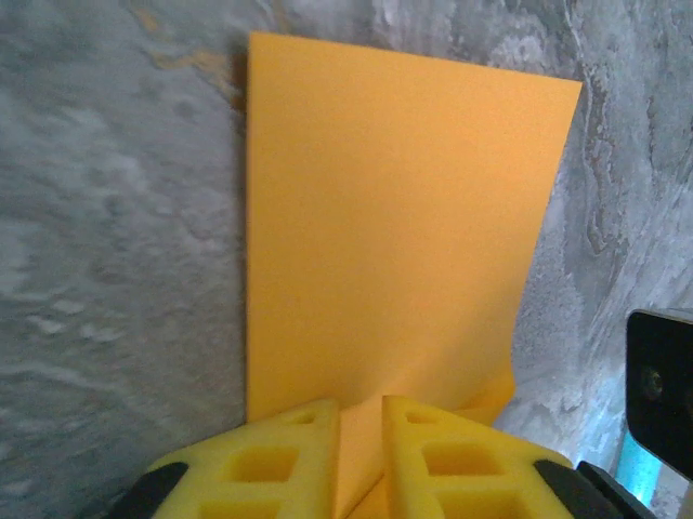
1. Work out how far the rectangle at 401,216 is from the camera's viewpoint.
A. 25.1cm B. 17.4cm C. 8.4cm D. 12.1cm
C
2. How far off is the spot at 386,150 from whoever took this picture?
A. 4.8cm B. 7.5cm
B
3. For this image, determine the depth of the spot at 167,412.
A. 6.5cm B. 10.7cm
A
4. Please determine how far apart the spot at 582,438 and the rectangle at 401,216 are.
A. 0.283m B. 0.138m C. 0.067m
A
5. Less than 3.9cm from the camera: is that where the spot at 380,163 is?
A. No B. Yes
A
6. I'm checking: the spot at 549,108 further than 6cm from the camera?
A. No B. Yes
B
